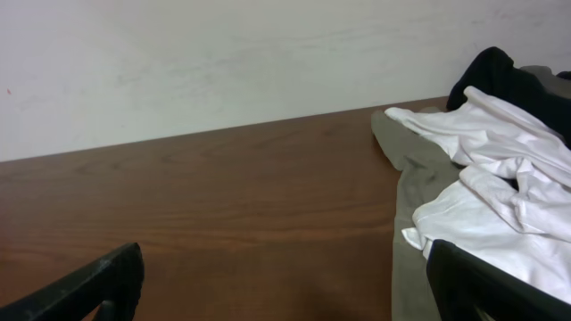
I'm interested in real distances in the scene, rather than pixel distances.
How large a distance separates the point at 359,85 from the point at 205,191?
358 millimetres

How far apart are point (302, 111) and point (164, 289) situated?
42.3 centimetres

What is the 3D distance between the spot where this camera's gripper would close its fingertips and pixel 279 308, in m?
0.194

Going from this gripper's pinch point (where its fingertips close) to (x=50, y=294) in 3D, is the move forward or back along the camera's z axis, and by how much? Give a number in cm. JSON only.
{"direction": "back", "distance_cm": 3.3}

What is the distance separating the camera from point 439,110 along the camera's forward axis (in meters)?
0.514

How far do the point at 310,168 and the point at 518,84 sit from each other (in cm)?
32.1

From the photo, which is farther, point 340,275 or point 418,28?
point 418,28

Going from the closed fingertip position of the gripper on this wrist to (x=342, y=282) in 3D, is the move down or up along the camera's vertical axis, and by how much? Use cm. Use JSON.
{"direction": "down", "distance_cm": 8.0}

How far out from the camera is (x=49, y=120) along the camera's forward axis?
67.2cm

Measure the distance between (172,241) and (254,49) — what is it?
14.75 inches

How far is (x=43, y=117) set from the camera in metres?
0.669

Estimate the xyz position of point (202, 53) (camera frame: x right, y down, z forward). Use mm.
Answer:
(-156, -207, 563)

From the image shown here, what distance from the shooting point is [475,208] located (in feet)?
0.885

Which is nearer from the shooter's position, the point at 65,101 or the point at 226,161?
the point at 226,161

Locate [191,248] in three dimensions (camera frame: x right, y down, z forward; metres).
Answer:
(-0.110, 0.107, 0.347)

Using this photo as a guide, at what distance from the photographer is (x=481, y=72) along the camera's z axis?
0.470 meters

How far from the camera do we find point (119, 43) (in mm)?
565

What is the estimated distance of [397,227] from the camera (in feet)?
1.016

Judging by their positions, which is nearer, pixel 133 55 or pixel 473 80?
pixel 473 80

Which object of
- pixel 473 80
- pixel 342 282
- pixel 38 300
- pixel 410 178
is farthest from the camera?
pixel 473 80

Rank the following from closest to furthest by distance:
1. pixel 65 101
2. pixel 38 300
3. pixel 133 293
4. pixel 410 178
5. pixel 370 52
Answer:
1. pixel 38 300
2. pixel 133 293
3. pixel 410 178
4. pixel 370 52
5. pixel 65 101

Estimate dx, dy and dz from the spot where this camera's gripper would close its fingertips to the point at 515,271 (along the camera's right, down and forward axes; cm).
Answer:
(16.7, 4.6, 11.1)

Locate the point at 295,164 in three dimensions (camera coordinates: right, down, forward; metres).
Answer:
(0.020, 0.008, 0.462)

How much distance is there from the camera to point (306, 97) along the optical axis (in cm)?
59.4

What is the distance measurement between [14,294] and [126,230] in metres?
0.130

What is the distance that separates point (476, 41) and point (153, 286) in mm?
635

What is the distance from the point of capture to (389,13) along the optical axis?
50.3cm
